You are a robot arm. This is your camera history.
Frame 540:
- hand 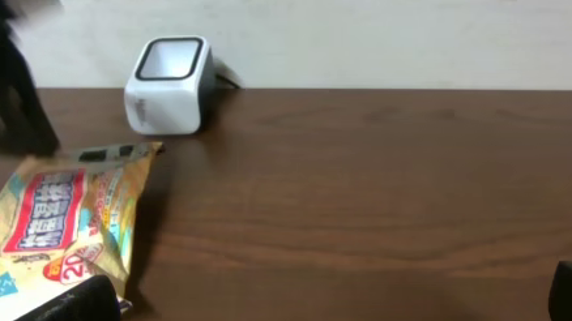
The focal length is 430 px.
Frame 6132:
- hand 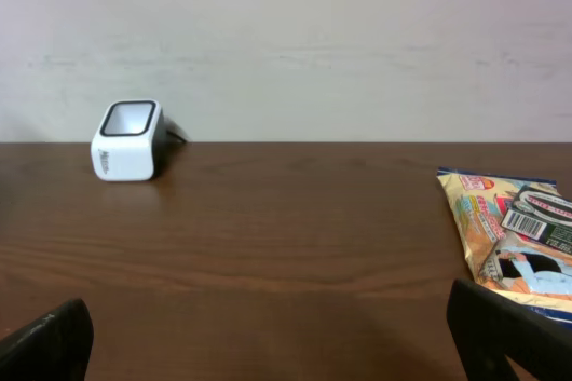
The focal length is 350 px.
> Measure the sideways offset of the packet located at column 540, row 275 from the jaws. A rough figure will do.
right 0.23m
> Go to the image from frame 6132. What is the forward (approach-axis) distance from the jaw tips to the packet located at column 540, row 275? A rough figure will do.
0.16m
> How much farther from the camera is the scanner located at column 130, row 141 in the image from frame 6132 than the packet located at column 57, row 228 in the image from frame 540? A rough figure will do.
0.18m
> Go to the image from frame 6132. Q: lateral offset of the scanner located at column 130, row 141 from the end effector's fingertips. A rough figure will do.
left 0.18m
